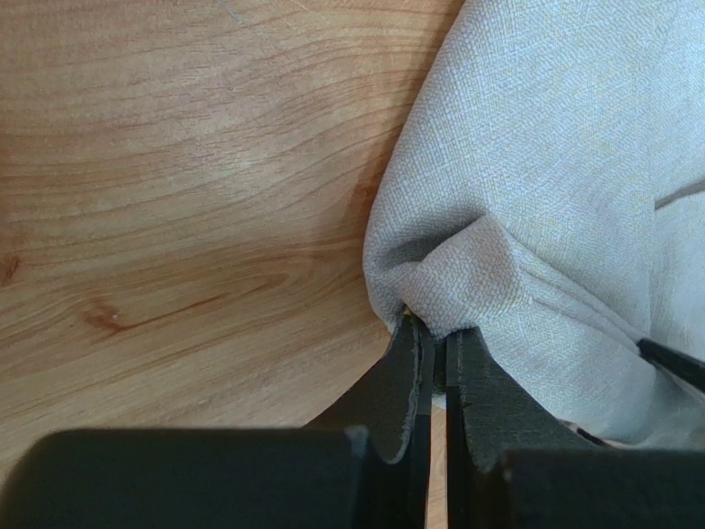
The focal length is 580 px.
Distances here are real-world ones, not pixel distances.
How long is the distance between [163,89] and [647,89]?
155mm

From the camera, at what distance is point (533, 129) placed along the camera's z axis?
0.16 meters

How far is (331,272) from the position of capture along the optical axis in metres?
0.14

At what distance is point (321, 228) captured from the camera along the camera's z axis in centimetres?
13.8

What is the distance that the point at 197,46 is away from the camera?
0.363ft

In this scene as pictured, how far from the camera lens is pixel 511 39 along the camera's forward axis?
14.3 centimetres

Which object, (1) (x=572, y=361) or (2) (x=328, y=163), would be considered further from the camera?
(1) (x=572, y=361)

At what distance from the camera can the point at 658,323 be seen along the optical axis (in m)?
0.23

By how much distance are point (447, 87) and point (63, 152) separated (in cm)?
8.2

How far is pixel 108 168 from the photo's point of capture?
0.363ft

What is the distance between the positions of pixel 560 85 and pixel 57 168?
0.12 m

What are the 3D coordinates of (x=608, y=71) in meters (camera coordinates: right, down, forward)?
(0.079, -0.060, 0.168)

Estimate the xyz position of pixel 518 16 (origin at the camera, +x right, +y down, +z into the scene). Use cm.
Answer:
(4.2, -6.3, 14.2)

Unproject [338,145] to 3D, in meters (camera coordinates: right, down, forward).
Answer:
(-0.003, -0.027, 0.133)

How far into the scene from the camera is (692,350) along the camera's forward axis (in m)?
0.25

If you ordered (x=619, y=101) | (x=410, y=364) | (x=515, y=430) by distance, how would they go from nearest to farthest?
(x=515, y=430) < (x=410, y=364) < (x=619, y=101)

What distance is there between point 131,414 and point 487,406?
0.08 m

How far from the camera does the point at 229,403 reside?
14.1 cm

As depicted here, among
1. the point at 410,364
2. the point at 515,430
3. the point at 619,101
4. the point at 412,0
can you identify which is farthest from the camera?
the point at 619,101

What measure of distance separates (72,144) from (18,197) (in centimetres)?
1.2

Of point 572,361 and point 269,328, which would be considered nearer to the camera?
point 269,328

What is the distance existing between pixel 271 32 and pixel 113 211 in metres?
0.04

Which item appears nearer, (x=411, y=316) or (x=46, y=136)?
(x=46, y=136)
